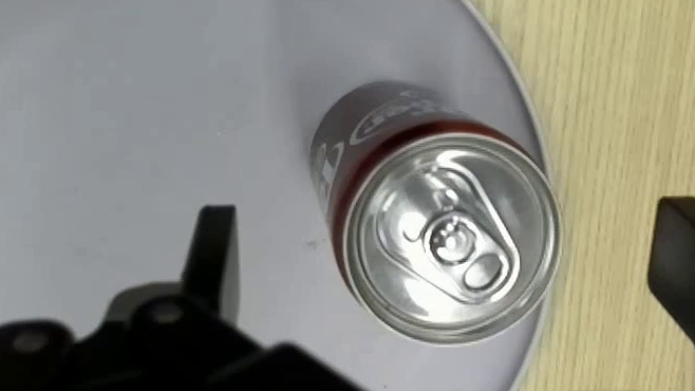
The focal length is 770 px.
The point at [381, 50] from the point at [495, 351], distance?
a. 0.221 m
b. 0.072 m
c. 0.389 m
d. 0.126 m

d

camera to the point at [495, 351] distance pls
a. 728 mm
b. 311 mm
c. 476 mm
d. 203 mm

b

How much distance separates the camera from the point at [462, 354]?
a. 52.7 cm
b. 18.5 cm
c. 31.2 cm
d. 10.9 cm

c

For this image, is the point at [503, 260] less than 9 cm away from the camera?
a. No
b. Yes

a

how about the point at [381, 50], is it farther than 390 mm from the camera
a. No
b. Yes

a

